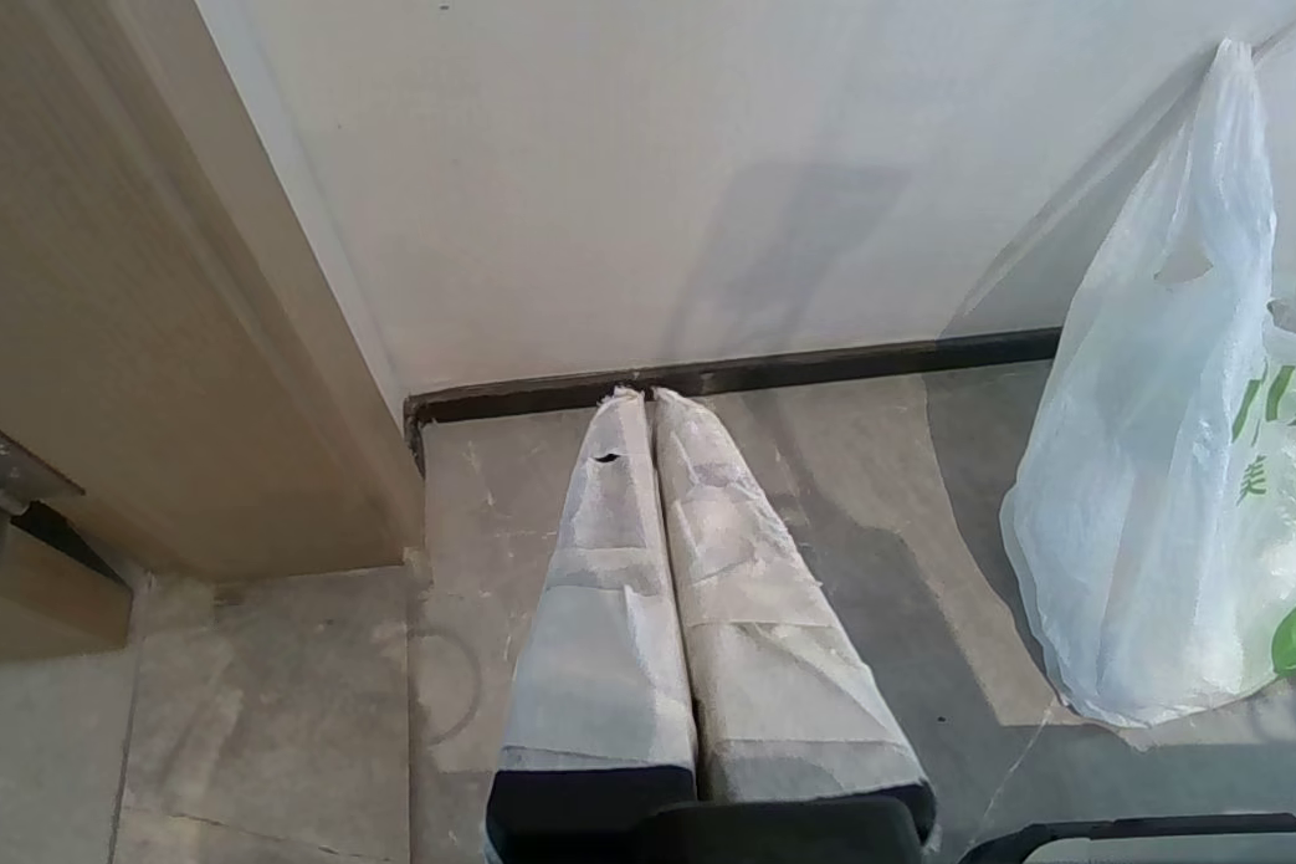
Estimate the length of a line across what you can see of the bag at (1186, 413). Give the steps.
True span: about 43.5 cm
Opposite edges: (1186, 123), (1186, 714)
Apparent span = 714 - 123 = 591 px
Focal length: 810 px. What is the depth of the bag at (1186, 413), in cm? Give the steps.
Depth = focal length * true span / apparent span = 810 * 43.5 / 591 = 59.6 cm
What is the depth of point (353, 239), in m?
0.599
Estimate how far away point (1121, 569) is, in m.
0.611
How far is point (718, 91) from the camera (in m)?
0.512
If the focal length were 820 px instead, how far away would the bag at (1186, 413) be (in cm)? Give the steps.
Depth = focal length * true span / apparent span = 820 * 43.5 / 591 = 60.4 cm
